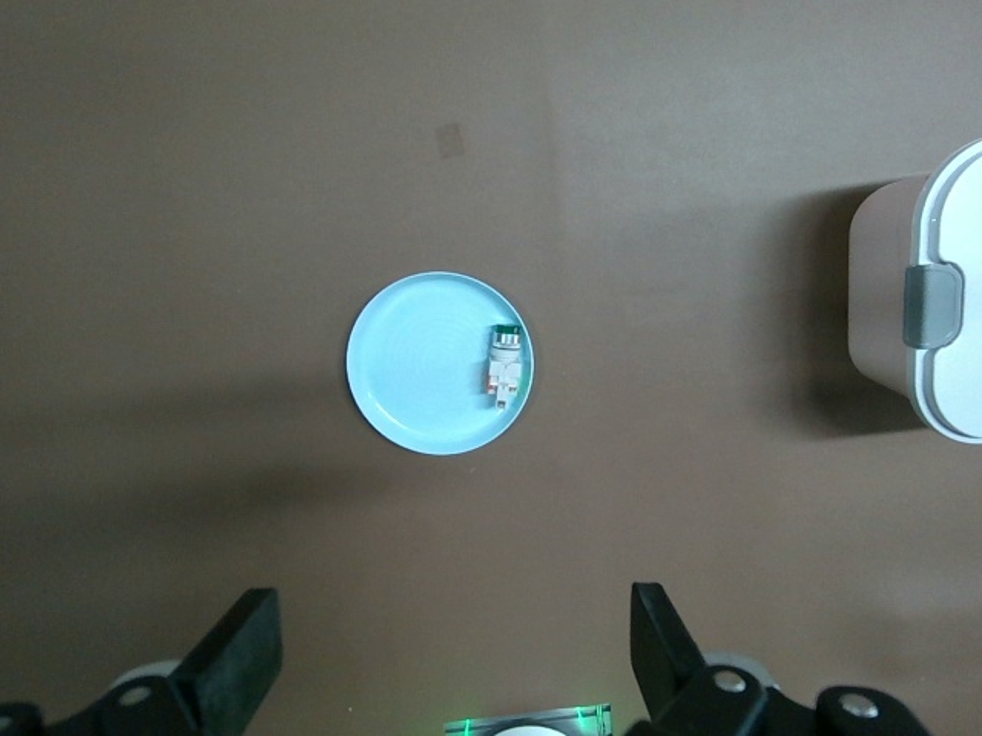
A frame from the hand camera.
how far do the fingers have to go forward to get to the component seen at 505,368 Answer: approx. 410 mm
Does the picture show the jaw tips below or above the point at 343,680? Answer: above
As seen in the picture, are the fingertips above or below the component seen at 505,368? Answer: below
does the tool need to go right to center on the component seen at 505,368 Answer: yes
